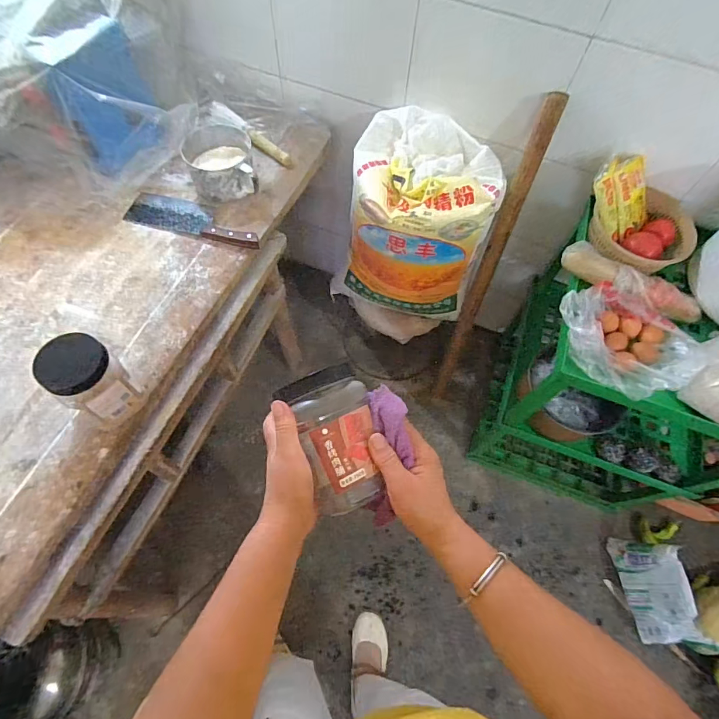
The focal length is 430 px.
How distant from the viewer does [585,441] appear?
42.61 inches

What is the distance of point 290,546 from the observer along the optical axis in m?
0.370

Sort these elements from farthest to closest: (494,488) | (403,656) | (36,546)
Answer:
(494,488) → (403,656) → (36,546)

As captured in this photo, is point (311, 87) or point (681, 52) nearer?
point (681, 52)

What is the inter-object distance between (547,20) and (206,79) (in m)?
0.808

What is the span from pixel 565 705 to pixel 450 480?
120.1 centimetres

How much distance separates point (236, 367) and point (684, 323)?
963 mm

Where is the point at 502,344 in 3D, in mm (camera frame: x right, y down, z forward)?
(479, -50, 1427)

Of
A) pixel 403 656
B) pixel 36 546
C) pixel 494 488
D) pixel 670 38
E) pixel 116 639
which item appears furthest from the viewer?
pixel 494 488

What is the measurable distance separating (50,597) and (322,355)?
1083 millimetres

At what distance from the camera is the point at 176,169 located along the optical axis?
38.81 inches

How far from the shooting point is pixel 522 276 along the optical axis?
1286 millimetres

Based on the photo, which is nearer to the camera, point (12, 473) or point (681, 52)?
point (12, 473)

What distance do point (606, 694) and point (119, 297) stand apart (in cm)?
90.7

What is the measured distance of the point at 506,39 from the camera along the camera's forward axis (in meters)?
0.848

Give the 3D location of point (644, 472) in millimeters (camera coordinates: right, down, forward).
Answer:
(681, 270, 1018)

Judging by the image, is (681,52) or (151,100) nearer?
(681,52)

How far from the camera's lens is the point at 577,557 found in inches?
50.89

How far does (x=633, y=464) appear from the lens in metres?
1.033

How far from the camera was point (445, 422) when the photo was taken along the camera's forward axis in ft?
4.965

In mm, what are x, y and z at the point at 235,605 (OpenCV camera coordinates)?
(-100, 197, 342)

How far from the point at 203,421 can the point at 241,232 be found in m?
0.418

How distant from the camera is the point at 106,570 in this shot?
32.66 inches
